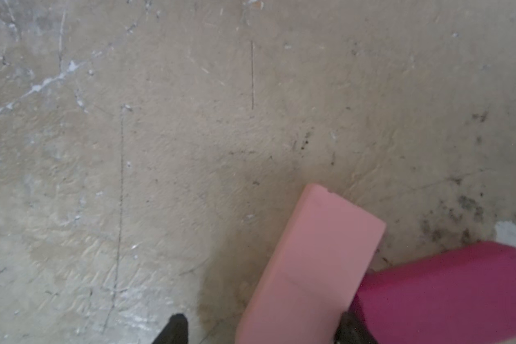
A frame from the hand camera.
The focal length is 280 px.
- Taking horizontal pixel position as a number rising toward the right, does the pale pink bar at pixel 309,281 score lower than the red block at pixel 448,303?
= yes
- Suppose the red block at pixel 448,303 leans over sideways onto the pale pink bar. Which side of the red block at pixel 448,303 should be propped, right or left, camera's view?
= left
